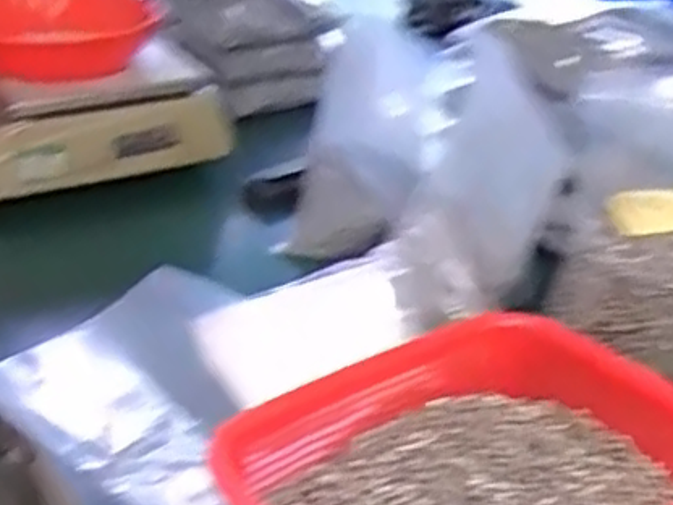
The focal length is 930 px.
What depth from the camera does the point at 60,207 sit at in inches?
37.97

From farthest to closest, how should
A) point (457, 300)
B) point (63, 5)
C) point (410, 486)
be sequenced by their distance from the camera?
point (63, 5), point (457, 300), point (410, 486)

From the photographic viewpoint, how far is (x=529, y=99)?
2.615 ft

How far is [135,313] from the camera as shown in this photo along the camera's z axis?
786 mm

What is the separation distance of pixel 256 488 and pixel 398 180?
0.34 meters

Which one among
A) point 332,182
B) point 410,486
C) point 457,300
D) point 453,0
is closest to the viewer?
point 410,486

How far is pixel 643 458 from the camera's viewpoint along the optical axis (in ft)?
1.94

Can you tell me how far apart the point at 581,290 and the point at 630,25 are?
0.852 feet

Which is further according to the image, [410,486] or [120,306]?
[120,306]

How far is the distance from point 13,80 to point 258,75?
1.111 ft

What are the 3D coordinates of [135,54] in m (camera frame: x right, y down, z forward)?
(-0.210, -0.200, 0.979)

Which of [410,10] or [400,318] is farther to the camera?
[410,10]

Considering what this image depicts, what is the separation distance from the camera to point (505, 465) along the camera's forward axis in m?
0.57

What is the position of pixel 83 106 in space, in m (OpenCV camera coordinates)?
(-0.261, -0.146, 0.961)

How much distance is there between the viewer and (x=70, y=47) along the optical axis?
956 millimetres

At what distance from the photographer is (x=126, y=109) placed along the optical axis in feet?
3.20

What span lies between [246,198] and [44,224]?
0.21m

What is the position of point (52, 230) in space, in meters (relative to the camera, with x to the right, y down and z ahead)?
(-0.296, -0.021, 0.955)

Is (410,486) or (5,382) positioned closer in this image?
(410,486)

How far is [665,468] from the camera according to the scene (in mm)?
587

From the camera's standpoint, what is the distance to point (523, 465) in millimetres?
575

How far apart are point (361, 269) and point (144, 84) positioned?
1.226 feet

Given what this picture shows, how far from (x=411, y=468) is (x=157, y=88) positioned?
1.862 feet
